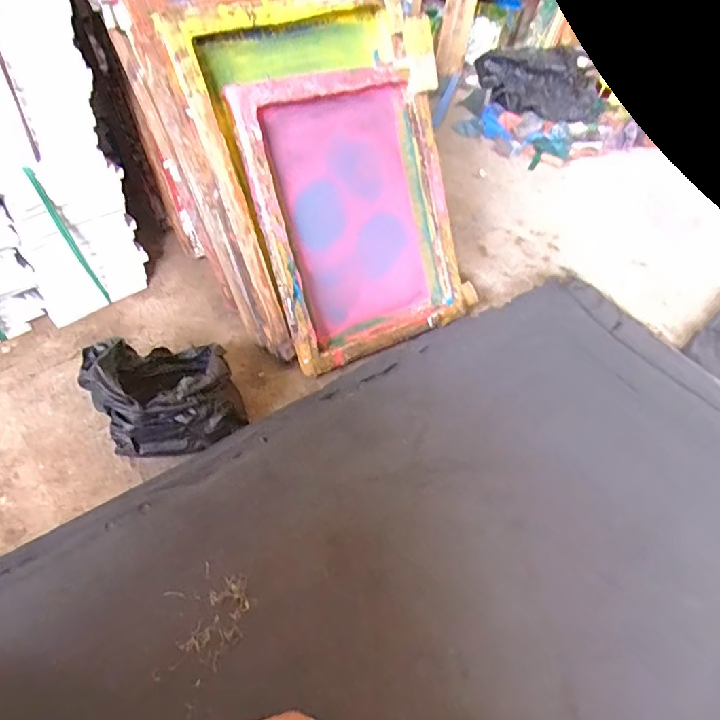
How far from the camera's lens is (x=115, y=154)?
29.48 inches

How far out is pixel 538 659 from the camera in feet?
1.72

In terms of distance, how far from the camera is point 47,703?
45.4 centimetres

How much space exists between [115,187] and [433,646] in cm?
73.4

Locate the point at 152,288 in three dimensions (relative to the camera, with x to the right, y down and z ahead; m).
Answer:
(-0.344, -0.119, 0.868)

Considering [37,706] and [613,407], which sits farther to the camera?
[613,407]

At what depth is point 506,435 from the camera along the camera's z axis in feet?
2.15

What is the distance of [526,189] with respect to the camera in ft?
3.66

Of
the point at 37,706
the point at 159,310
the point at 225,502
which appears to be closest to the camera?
the point at 37,706

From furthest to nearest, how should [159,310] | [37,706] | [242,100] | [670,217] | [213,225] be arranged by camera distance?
1. [670,217]
2. [159,310]
3. [213,225]
4. [242,100]
5. [37,706]

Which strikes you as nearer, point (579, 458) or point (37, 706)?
point (37, 706)

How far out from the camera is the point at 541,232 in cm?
102.7

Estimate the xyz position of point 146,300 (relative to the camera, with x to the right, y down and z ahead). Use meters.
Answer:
(-0.347, -0.096, 0.850)

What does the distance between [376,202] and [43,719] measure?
27.84 inches

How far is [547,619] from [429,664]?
13.7 cm

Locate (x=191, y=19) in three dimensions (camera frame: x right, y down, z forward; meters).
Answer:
(-0.182, -0.369, 0.568)

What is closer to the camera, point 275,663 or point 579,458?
point 275,663

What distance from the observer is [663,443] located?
672 millimetres

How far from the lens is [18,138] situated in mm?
623

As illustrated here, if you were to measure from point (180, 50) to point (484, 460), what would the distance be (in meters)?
0.58

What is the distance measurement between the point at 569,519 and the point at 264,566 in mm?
347

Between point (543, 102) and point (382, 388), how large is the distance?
875 mm

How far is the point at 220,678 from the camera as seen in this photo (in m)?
0.48
